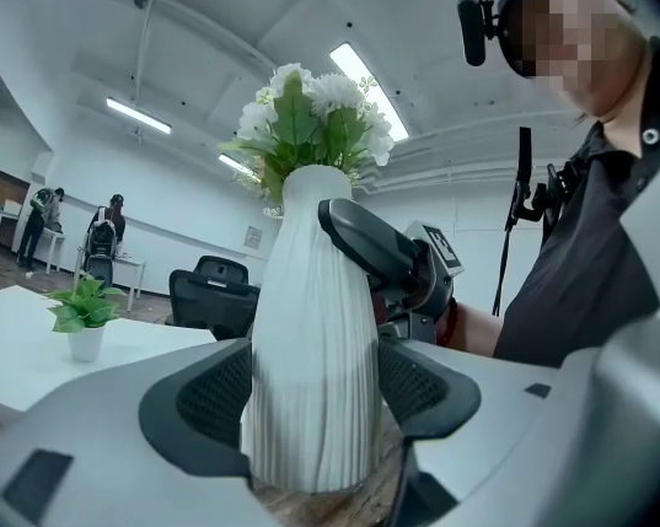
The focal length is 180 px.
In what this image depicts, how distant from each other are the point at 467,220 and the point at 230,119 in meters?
5.20

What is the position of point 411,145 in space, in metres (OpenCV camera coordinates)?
(1.608, -2.227, 3.031)

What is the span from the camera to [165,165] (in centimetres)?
315.4

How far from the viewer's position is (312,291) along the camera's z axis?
0.292ft

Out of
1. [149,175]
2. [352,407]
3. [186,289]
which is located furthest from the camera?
[149,175]

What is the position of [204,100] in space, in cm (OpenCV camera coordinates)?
(-246.7, -325.2, 238.3)

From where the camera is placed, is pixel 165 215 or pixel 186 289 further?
pixel 165 215

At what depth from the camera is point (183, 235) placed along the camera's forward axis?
377.8 cm

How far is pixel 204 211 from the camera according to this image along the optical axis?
4181 mm

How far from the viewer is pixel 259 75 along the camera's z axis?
1.97m

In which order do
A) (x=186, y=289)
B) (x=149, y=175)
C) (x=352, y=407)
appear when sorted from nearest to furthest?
1. (x=352, y=407)
2. (x=186, y=289)
3. (x=149, y=175)

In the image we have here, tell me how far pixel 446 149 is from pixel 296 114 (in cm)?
405.8

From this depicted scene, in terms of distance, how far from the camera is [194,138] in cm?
335.2

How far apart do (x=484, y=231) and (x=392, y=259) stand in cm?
385.5

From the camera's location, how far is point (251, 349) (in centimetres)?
8.4

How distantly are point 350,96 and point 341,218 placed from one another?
3.50 inches

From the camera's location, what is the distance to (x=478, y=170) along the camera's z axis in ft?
8.84

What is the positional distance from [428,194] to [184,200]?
579.9 cm

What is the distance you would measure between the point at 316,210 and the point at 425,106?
3637 millimetres

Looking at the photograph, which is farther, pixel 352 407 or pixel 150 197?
pixel 150 197

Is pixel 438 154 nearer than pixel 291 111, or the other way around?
pixel 291 111

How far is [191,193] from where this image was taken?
3.84m

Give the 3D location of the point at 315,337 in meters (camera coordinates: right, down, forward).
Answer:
(-0.006, 0.034, 0.083)
